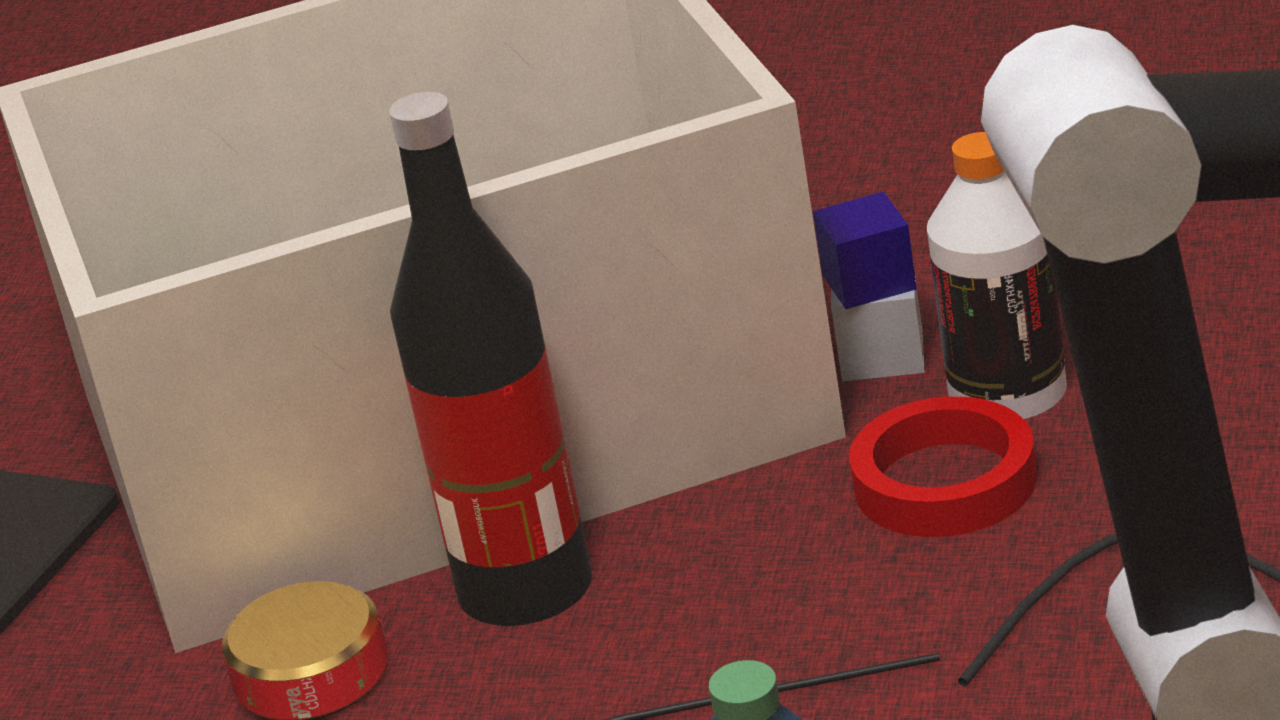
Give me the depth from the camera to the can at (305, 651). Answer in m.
1.67m
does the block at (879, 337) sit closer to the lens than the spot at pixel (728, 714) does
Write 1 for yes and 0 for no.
0
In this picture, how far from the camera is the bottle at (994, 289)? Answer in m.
1.76m
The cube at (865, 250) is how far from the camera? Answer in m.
1.82m
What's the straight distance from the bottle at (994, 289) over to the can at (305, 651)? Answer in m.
0.43m
